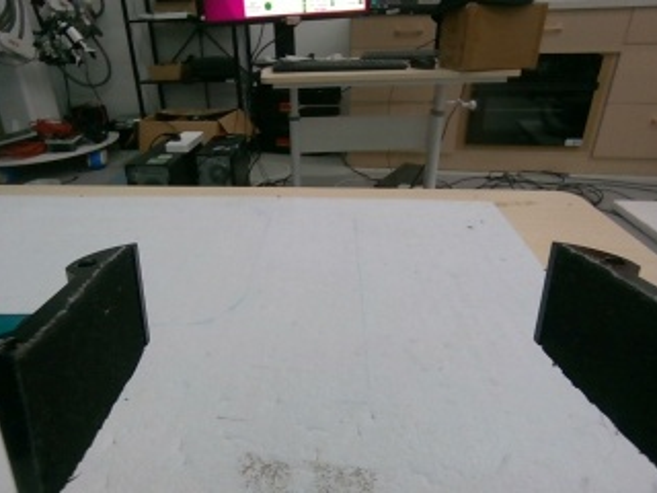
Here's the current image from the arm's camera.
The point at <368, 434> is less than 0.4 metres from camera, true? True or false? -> True.
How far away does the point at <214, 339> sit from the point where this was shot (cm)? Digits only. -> 22.3
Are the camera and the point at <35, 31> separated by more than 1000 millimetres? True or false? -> True.
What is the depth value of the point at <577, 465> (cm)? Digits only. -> 16.6
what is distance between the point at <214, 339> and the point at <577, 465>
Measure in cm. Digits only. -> 16.1
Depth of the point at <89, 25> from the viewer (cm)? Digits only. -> 269.8
